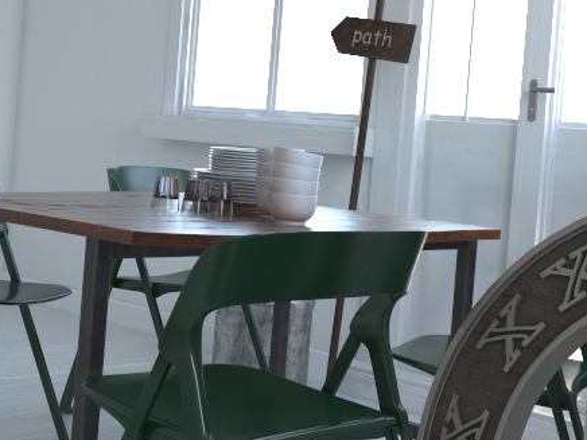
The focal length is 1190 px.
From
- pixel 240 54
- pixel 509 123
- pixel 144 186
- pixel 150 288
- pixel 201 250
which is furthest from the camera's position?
pixel 240 54

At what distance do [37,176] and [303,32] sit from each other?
2259mm

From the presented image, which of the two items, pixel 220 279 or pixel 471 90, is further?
pixel 471 90

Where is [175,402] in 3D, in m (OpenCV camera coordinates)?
(-0.26, 0.40, 2.61)

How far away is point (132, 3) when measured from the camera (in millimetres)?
6819

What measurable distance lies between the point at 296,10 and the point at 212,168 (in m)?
2.51

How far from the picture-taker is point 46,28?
736 cm

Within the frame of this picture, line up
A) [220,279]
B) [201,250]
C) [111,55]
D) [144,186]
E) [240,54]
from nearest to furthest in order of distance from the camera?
[220,279]
[201,250]
[144,186]
[240,54]
[111,55]

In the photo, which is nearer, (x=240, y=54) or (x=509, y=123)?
(x=509, y=123)

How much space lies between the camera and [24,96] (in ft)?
24.6

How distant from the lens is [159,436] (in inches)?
95.3

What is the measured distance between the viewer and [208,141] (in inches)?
243

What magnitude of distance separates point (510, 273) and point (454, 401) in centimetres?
28

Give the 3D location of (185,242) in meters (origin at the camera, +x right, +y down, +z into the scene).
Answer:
(-0.25, 0.05, 2.76)

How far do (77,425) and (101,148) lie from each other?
4.33 metres

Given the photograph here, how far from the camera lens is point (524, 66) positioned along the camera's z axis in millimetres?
5151

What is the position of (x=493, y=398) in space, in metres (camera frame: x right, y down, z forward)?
(0.38, 0.35, 2.42)

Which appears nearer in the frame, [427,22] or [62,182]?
[427,22]

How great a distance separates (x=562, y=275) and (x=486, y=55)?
3.13 meters

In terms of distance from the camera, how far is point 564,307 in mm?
2338

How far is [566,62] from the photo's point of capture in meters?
5.11

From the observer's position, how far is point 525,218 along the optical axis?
5157mm

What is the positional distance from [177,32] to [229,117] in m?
0.62
